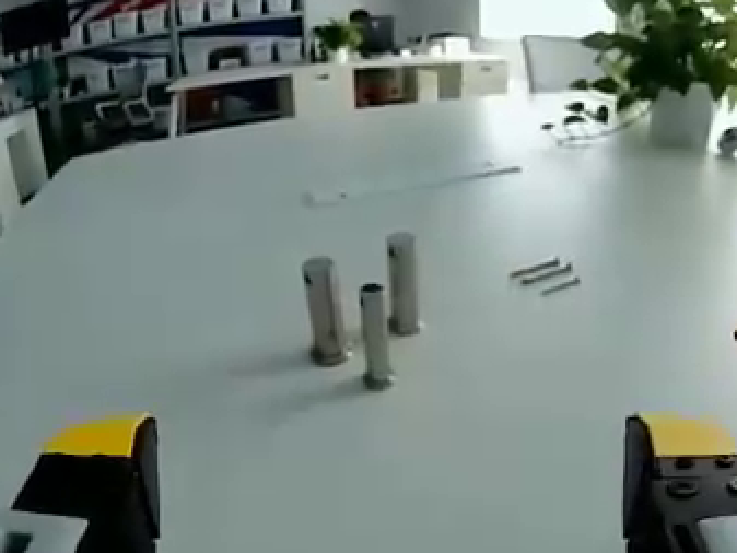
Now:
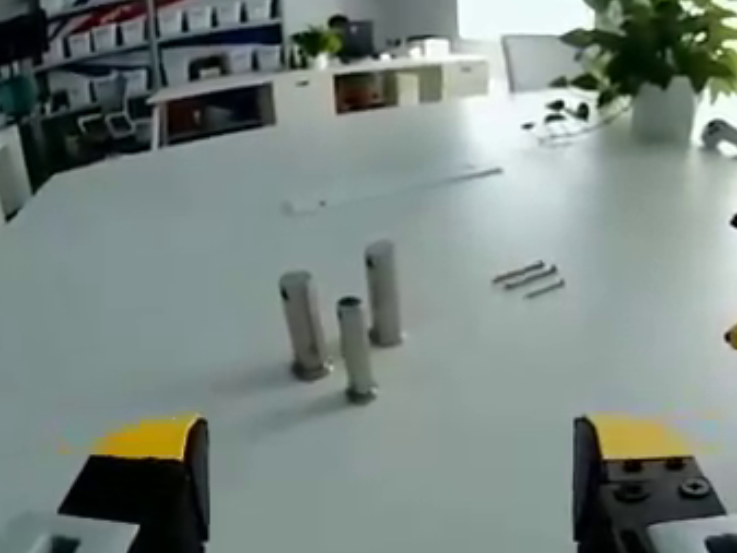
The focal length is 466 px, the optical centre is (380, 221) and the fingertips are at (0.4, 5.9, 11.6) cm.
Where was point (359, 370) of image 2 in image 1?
[378, 357]
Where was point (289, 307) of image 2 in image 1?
[312, 292]
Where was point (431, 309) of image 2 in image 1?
[448, 301]
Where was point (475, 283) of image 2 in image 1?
[492, 277]
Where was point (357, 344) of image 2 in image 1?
[377, 331]
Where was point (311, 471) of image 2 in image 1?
[328, 454]
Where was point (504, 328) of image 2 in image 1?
[519, 322]
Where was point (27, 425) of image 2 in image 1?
[38, 406]
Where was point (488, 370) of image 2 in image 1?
[504, 362]
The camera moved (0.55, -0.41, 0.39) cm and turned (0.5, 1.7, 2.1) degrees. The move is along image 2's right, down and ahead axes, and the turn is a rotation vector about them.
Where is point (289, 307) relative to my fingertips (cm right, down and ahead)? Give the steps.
In image 1: (312, 292)
Lens distortion: too large to triangulate
Depth ≈ 25.0 cm
Right of the camera = (x − centre x) × depth ÷ focal length = (289 − 380) × 25.0 ÷ 466 = -4.9 cm
Down from the camera = (y − centre y) × depth ÷ focal length = (307 − 221) × 25.0 ÷ 466 = 4.6 cm
Offset = (right, down, depth) − fingertips = (-4.9, 4.6, 25.0) − (0.4, 5.9, 11.6) = (-5.3, -1.3, 13.4) cm
If I closed now, would that point be between the fingertips? no
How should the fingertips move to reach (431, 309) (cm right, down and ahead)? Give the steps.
In image 1: (448, 301)
Lens distortion: small
Corrected for the turn = (448, 301) rotated by (-0.5, -1.7, -2.1) degrees = (437, 303)
Shift in x = 437 − 431 = 6 px, too small to triangulate
Depth ≈ 32.9 cm
Right of the camera = (x − centre x) × depth ÷ focal length = (431 − 380) × 32.9 ÷ 466 = 3.6 cm
Down from the camera = (y − centre y) × depth ÷ focal length = (309 − 221) × 32.9 ÷ 466 = 6.2 cm
Offset = (right, down, depth) − fingertips = (3.6, 6.2, 32.9) − (0.4, 5.9, 11.6) = (3.2, 0.3, 21.3) cm
If I closed now, would that point be between the fingertips? no
